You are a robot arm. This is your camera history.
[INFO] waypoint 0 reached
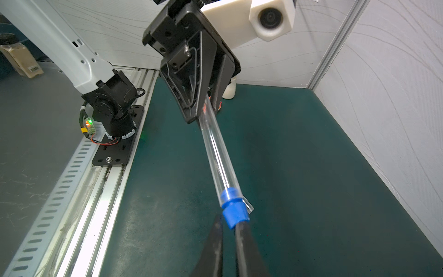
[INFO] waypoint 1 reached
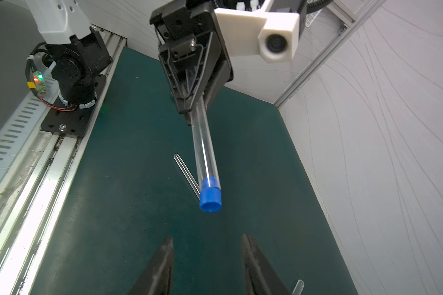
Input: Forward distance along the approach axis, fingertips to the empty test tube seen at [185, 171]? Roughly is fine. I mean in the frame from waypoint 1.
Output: 30 centimeters
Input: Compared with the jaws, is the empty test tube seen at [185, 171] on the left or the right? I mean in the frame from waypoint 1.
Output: left
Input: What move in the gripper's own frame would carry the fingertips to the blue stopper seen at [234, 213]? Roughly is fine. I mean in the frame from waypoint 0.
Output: 0 centimeters right, 1 centimeter up, 0 centimeters back
